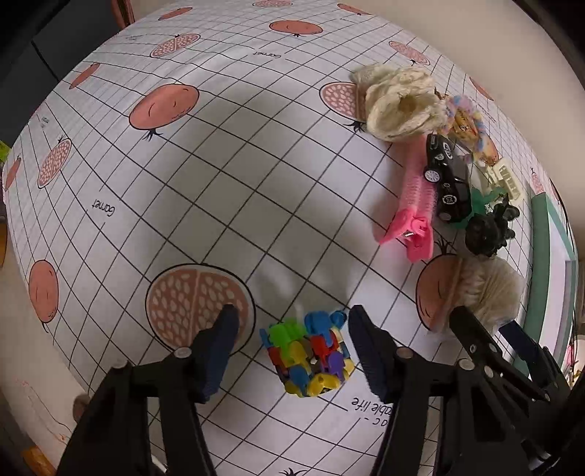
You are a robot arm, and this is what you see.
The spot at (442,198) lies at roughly 129 millimeters from the camera.
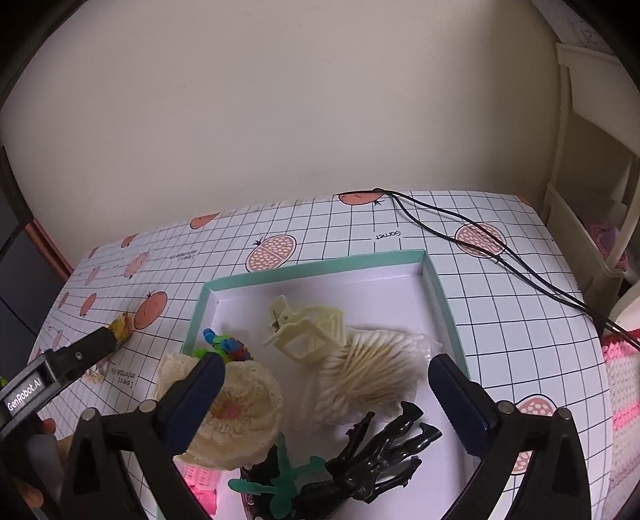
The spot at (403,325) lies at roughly 199 millimeters from the camera.
